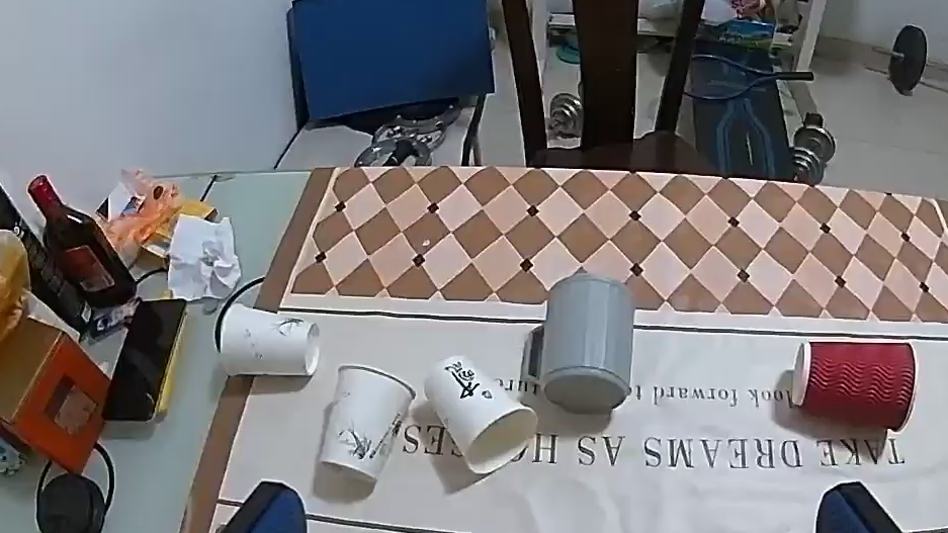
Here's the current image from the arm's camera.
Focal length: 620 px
Would shoving the red ribbed cup near (858, 383) rightward bring it closer to the middle of the picture? no
If the gripper drifted off the red ribbed cup near (858, 383) and ended up over the grey cup near (583, 342), which way did it drift, left or right? left
To bring the orange box near (44, 387) to the middle of the view, should the image content be dragged right or left? right
